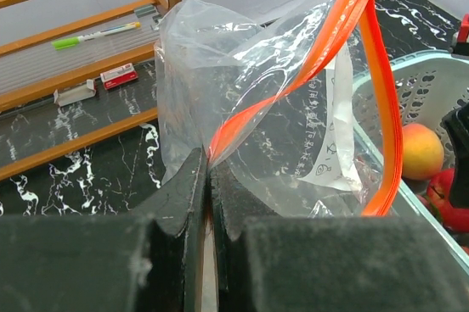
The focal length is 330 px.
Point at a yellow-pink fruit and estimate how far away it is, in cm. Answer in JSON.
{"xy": [423, 147], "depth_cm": 44.4}
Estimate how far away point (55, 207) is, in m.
0.517
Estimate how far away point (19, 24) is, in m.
0.598
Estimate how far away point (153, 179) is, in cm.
53.3
